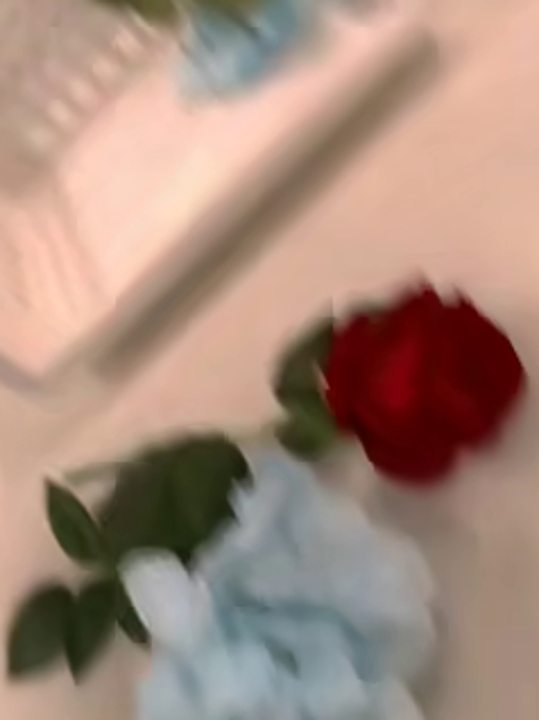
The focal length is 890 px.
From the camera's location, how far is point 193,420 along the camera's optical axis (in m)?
0.528

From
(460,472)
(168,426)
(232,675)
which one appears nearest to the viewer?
(232,675)

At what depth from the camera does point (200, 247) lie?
0.560 metres

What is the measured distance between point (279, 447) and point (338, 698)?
0.187m

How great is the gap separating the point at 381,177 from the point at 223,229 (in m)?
0.102

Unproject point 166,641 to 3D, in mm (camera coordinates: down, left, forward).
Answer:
(99, 36, 308)

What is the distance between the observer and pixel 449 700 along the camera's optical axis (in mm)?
343

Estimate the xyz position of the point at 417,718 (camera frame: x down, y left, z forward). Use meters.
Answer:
(0.133, -0.054, 0.314)

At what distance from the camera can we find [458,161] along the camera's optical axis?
1.599ft

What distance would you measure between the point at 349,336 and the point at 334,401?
2.9 cm

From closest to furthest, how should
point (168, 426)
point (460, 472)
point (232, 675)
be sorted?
point (232, 675) < point (460, 472) < point (168, 426)

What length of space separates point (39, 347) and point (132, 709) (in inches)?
9.96

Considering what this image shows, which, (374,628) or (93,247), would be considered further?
(93,247)

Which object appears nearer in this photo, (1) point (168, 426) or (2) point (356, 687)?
(2) point (356, 687)

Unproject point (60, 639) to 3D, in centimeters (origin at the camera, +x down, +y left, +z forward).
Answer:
(16.1, 12.0, 50.9)

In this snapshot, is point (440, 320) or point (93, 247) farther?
point (93, 247)

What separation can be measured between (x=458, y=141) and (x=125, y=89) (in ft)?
1.136

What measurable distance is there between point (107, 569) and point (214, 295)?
0.181 metres

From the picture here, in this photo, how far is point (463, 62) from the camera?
52.4 centimetres

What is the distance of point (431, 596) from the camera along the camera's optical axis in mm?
369

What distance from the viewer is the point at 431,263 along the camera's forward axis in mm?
464

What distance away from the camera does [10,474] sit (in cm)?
62.5

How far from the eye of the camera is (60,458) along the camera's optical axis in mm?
596
